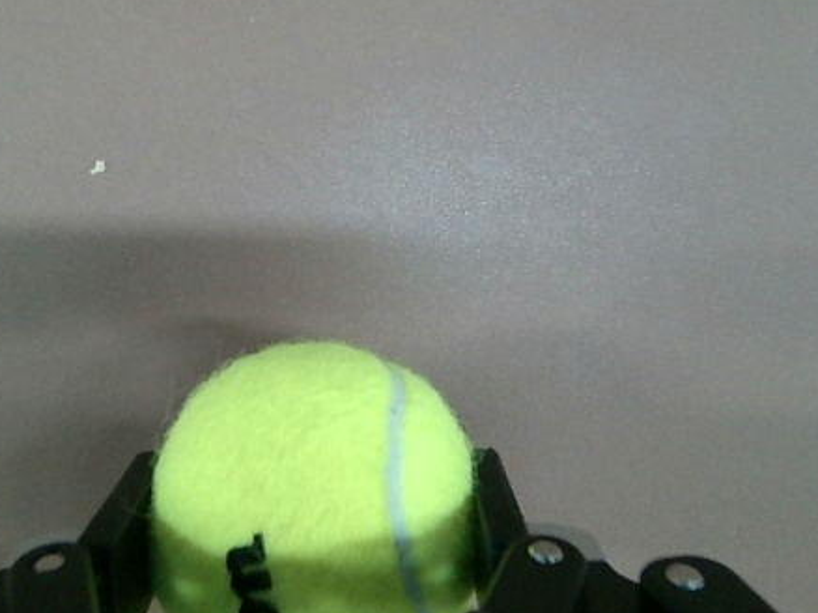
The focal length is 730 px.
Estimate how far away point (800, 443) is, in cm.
23.0
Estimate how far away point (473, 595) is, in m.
0.13
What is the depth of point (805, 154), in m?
0.23
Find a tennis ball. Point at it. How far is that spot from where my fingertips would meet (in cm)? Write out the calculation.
Where the fingertips would meet: pixel (317, 483), depth ≈ 16.4 cm
Tennis ball: pixel (312, 473), depth ≈ 12.5 cm
Forward = object depth − fingertip depth = 12.5 − 16.4 = -3.9 cm
Right of the fingertips ≈ 0.2 cm
Down from the fingertips ≈ -1.6 cm
Total distance = √(forward² + right² + down²) = √((-3.9)² + 0.2² + (-1.6)²) = 4.2 cm
